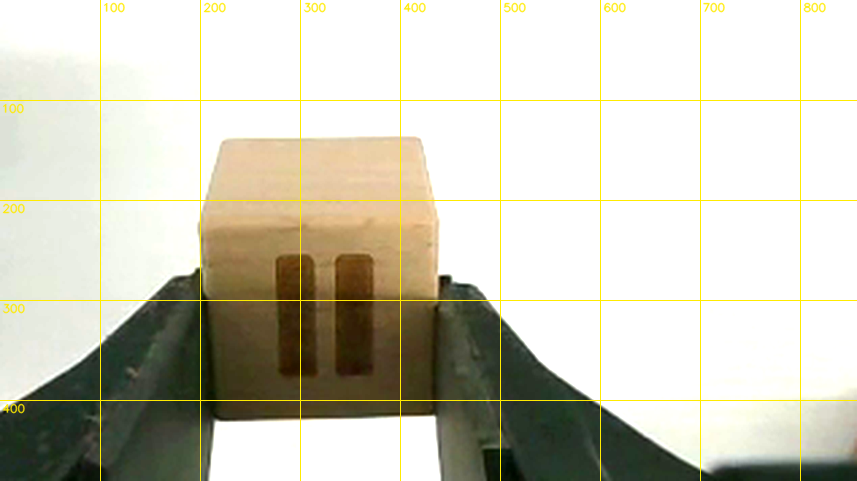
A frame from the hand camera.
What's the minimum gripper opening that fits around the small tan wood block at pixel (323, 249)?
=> 30mm
